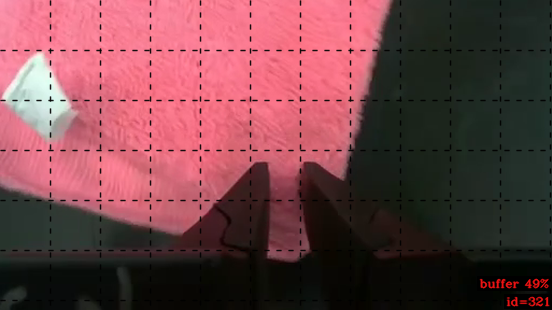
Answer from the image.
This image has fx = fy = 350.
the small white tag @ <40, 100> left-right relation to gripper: Left.
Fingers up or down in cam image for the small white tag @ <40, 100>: Up.
